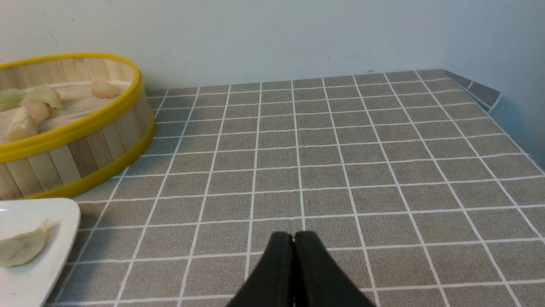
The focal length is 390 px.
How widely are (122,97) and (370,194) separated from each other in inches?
10.83

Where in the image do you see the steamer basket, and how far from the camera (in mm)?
(85, 140), 381 mm

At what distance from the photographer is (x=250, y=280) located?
0.09 meters

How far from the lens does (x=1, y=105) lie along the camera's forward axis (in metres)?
0.50

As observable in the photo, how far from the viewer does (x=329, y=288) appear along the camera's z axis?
8.2 cm

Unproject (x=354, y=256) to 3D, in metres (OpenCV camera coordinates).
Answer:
(0.059, 0.076, 0.307)

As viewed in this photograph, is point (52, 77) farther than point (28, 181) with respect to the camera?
Yes

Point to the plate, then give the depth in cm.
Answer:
[64,217], 33.6 cm

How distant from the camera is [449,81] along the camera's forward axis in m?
0.57

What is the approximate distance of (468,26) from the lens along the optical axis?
57.3cm

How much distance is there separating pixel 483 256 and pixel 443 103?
26.6cm

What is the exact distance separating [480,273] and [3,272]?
36.8cm

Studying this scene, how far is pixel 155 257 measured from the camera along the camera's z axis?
0.32m

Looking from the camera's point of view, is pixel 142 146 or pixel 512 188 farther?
pixel 142 146

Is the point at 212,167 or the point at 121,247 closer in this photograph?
the point at 121,247

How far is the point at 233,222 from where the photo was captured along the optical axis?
1.141 ft

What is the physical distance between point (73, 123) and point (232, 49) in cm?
27.8

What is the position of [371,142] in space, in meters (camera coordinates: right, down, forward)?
(0.105, -0.021, 0.444)

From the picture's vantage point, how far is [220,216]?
0.36 metres
